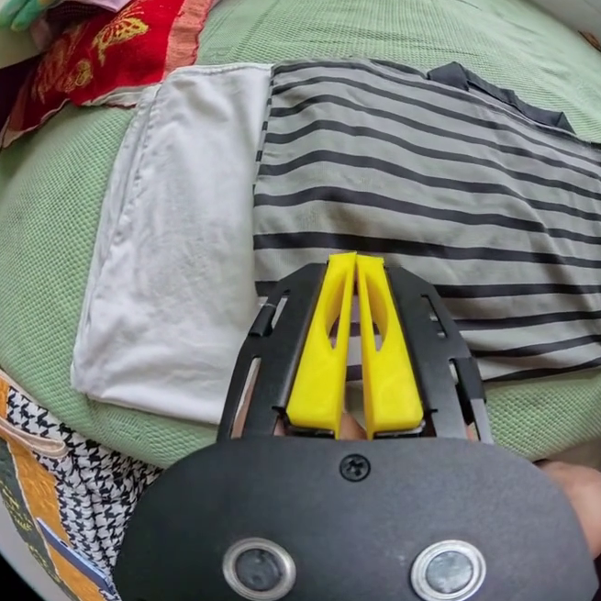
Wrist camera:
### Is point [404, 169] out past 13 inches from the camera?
Nope

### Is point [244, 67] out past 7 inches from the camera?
Yep

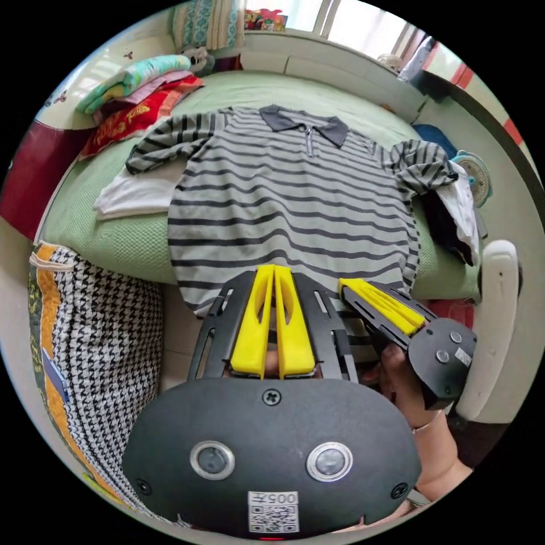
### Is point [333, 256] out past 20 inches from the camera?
Nope

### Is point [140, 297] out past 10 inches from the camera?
Yep

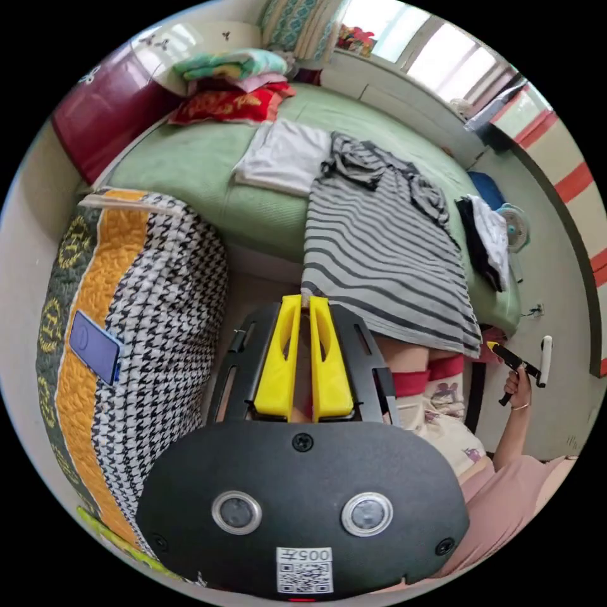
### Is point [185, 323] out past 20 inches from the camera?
Nope

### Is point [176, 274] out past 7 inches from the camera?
Yep

